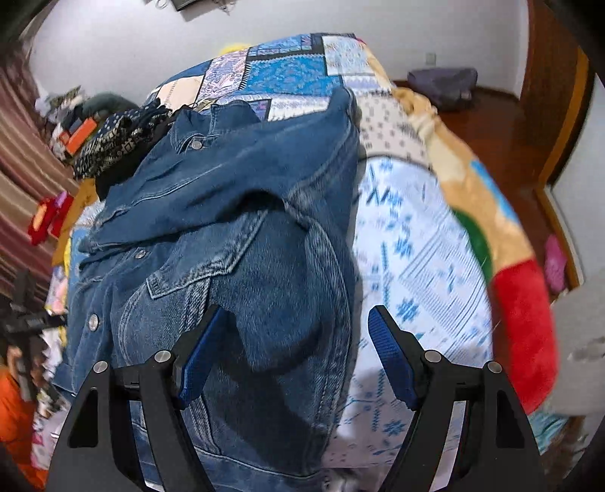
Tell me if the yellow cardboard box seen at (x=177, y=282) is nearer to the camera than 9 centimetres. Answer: I can't tell, because I don't see any yellow cardboard box.
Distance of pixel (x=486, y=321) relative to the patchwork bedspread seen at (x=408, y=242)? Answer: That's roughly 7.2 centimetres.
